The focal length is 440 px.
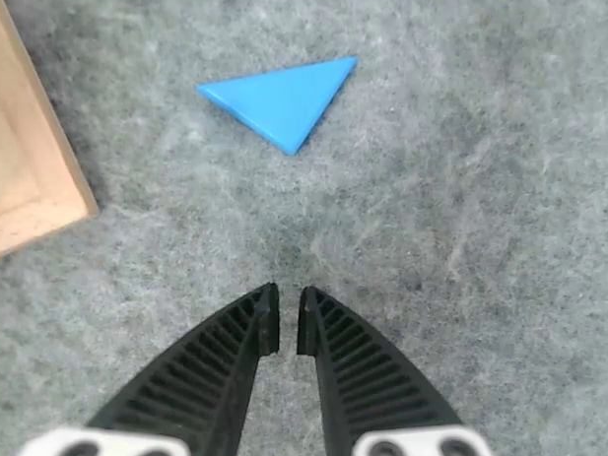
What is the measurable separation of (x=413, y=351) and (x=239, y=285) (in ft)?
0.201

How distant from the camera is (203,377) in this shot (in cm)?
9.4

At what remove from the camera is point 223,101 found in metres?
0.133

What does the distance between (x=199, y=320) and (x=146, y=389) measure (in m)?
0.053

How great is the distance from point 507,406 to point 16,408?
6.18 inches

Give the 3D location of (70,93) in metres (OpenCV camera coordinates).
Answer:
(-0.070, -0.040, 0.135)

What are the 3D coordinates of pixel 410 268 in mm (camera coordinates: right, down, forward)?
(35, 13, 145)

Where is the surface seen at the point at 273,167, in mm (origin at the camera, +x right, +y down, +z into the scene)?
(-10, -19, 140)

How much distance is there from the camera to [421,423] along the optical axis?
0.081m

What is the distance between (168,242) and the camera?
13.9 centimetres

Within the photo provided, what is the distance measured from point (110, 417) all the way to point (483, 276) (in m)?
0.118

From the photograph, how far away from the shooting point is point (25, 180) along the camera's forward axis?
0.433ft

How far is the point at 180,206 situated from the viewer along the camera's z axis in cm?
13.8

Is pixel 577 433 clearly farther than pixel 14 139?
Yes

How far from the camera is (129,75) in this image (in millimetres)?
136

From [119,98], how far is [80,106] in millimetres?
12

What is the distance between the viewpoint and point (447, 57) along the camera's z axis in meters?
0.144

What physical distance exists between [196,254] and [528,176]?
112mm

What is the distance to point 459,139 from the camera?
5.71 inches
